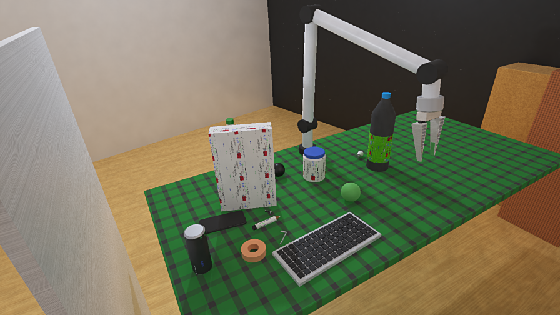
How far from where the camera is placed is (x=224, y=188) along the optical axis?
0.995 meters

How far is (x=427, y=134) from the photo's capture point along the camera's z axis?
151.4 cm

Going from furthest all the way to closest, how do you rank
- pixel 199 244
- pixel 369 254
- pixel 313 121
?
pixel 313 121 → pixel 369 254 → pixel 199 244

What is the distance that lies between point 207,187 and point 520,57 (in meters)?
2.515

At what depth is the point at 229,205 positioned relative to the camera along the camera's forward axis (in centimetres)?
102.9

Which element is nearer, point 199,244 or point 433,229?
point 199,244

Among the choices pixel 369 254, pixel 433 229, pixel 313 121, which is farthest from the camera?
pixel 313 121

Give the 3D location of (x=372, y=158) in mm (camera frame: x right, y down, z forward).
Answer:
(371, 4, 1207)

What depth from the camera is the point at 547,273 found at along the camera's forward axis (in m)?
1.830

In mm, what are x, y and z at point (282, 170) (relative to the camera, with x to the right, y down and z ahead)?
(9, 50, 1190)

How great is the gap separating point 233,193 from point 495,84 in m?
2.190

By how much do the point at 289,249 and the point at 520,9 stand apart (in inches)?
100.00

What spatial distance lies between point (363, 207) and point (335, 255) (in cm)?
26.1

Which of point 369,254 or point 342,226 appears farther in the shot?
point 342,226

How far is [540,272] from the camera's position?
6.037 feet

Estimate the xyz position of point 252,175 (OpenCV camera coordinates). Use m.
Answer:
(-0.089, 0.060, 0.984)

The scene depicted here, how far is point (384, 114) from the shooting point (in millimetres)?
1111

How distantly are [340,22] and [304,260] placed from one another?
77.5 centimetres

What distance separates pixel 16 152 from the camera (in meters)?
0.395

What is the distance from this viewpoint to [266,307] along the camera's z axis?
0.713 meters

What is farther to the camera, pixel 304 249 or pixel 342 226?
pixel 342 226

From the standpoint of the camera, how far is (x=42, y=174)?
475 mm

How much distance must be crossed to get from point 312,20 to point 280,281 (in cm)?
87.8
